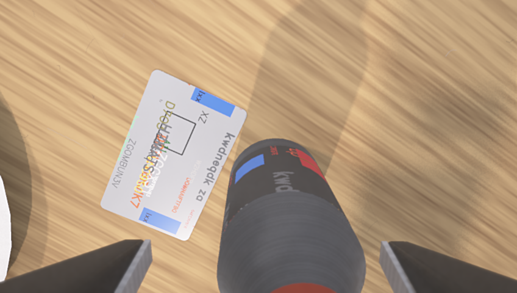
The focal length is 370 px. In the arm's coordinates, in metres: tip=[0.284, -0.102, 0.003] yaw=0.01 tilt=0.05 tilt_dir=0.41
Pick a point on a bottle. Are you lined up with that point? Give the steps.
Bottle: at (285, 227)
Spot straight below the gripper: (262, 220)
Gap right in the image ≈ 0.007 m
Gap up in the image ≈ -0.001 m
Image right, in the arm's axes = (cos(yaw), sin(yaw)) = (cos(0.01), sin(0.01)) = (1.000, 0.010)
Image up, in the arm's axes = (-sin(yaw), cos(yaw)) = (-0.010, 1.000)
Move = gap right × image right + gap up × image up = 0.007 × (1.000, 0.010) + (-0.001) × (-0.010, 1.000) = (0.007, -0.001) m
Goal = tip + move = (0.284, -0.102) + (0.007, -0.001) = (0.291, -0.103) m
Distance to move = √(0.007² + (-0.001)²) = 0.007 m
Lined up (within 0.02 m)? 0.007 < 0.02, so yes
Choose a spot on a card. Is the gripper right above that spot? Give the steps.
Card: at (172, 155)
Spot straight below the gripper: (262, 220)
Gap right in the image ≈ -0.046 m
Gap up in the image ≈ -0.006 m, after correcting for the viewing angle (in raw pixels, the point is above the landing spot)
Image right, in the arm's axes = (cos(yaw), sin(yaw)) = (cos(0.01), sin(0.01)) = (1.000, 0.010)
Image up, in the arm's axes = (-sin(yaw), cos(yaw)) = (-0.010, 1.000)
Move = gap right × image right + gap up × image up = -0.046 × (1.000, 0.010) + (-0.006) × (-0.010, 1.000) = (-0.046, -0.006) m
Goal = tip + move = (0.284, -0.102) + (-0.046, -0.006) = (0.238, -0.108) m
Distance to move = √((-0.046)² + (-0.006)²) = 0.046 m
Lined up (within 0.02 m)? 0.046 ≥ 0.02, so no
